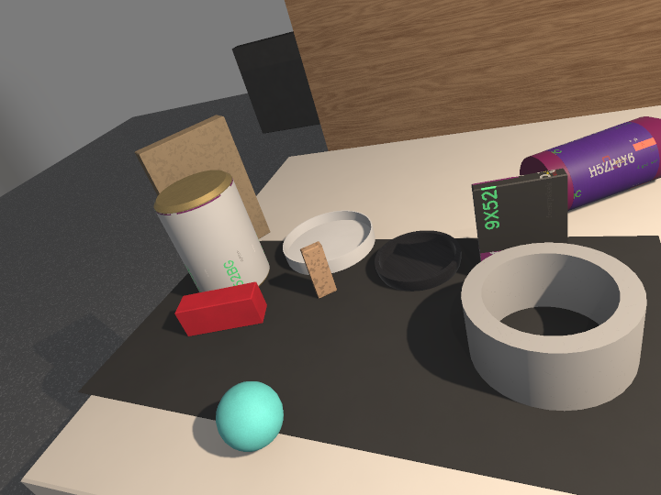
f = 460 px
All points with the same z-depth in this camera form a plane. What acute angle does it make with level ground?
58°

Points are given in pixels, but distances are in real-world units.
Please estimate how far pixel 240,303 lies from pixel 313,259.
73 millimeters

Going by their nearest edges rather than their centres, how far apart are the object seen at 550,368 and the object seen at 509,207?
25 millimeters

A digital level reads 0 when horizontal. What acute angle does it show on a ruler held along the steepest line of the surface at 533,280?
90°

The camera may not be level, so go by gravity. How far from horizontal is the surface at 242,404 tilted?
22°

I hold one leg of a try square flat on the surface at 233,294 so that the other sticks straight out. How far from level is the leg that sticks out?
90°

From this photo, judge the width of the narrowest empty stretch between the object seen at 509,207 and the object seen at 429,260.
18 millimeters

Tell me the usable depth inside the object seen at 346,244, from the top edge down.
11 millimeters

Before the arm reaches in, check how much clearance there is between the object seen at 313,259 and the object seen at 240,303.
47 millimeters

